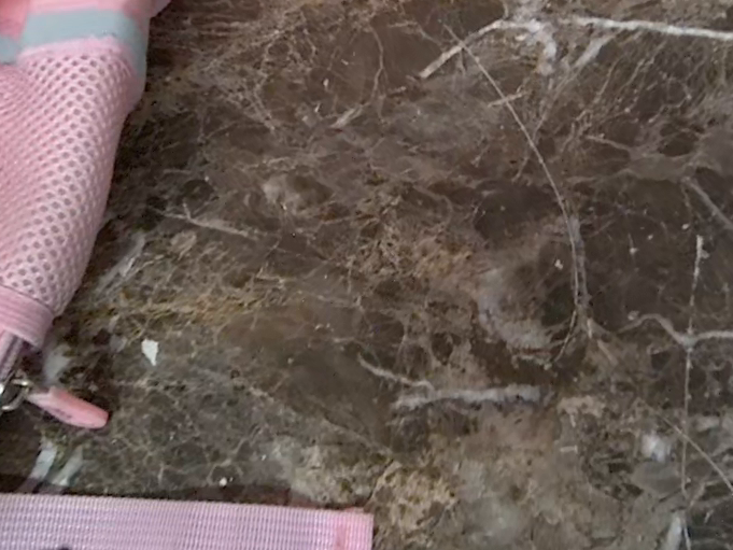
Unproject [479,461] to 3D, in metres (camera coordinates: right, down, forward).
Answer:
(0.038, 0.055, 0.238)

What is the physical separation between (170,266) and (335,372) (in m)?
0.07

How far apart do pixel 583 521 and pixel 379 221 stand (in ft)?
0.38

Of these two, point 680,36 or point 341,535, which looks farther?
point 680,36

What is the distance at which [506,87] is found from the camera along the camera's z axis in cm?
27.5

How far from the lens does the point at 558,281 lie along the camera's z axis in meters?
0.25

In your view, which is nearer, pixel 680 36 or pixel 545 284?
pixel 545 284

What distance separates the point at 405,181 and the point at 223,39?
9.4 cm

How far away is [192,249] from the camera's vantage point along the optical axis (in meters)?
0.26

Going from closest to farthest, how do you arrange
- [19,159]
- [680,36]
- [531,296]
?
[19,159], [531,296], [680,36]

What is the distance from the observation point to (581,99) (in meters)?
0.27

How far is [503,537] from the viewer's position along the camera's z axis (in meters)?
0.23

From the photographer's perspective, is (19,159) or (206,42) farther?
(206,42)

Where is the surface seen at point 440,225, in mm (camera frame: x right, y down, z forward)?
(28, -17, 261)

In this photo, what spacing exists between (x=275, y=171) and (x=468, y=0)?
10.4 cm

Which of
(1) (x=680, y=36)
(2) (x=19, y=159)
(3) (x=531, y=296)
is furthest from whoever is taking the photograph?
(1) (x=680, y=36)

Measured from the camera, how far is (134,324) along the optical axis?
0.845 ft

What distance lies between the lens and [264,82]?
28.2cm

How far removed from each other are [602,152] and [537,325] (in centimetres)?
6.9

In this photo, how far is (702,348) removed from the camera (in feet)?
0.80

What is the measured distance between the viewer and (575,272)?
253 mm

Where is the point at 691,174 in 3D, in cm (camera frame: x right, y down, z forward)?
(12.3, -3.5, 26.1)

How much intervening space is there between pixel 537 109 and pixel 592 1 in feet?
0.18
